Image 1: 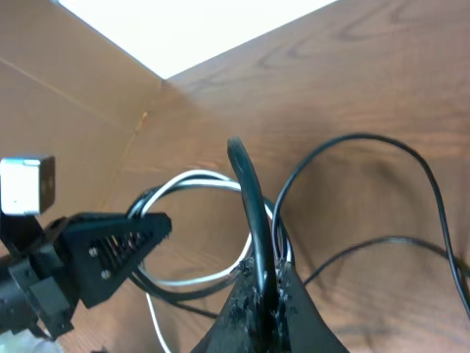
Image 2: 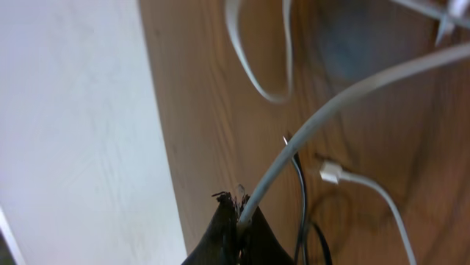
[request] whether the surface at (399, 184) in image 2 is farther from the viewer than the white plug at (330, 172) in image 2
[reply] No.
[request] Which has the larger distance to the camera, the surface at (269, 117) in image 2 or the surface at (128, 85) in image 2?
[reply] The surface at (128, 85) in image 2.
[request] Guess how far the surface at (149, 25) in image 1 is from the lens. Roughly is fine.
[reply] Around 88 centimeters.
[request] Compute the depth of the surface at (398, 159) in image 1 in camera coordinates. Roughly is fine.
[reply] Around 35 centimeters.
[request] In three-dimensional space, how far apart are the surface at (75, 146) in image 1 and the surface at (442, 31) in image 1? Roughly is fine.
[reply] Around 91 centimeters.
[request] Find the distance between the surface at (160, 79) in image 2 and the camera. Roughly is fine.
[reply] Around 51 centimeters.
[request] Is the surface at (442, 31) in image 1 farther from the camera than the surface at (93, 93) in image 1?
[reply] No.
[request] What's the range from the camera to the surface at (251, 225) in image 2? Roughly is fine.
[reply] Around 7 centimeters.
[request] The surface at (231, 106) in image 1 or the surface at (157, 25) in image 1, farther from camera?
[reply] The surface at (157, 25) in image 1.
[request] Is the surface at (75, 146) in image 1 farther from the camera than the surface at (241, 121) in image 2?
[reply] Yes.
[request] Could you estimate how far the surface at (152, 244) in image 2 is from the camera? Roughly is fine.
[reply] Around 69 centimeters.
